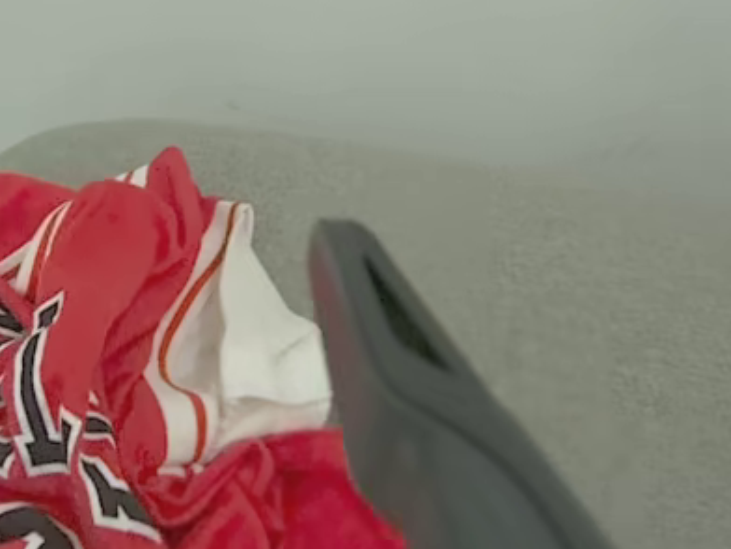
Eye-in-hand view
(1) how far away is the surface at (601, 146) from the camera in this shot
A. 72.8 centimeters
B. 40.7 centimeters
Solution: A. 72.8 centimeters
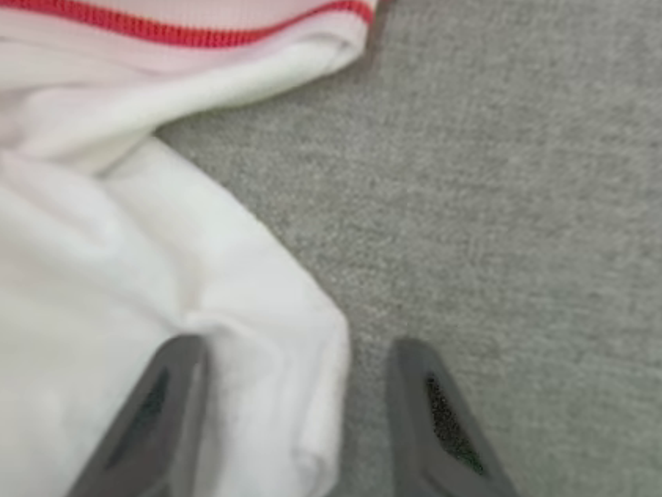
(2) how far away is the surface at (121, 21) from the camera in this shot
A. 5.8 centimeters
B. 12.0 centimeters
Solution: B. 12.0 centimeters
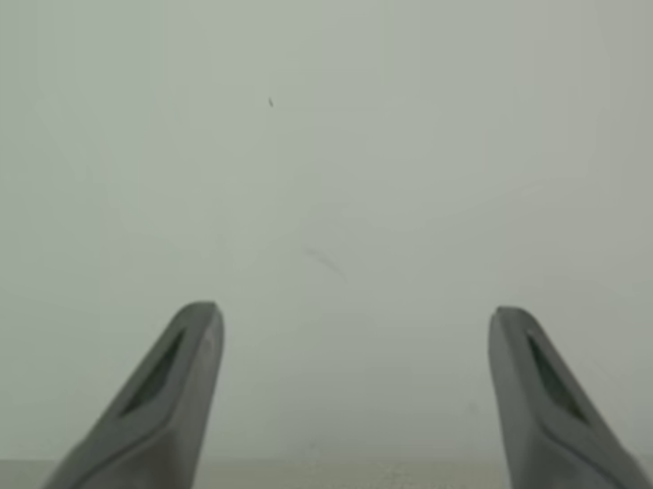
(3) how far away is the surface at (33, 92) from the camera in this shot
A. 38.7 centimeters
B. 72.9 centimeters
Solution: B. 72.9 centimeters
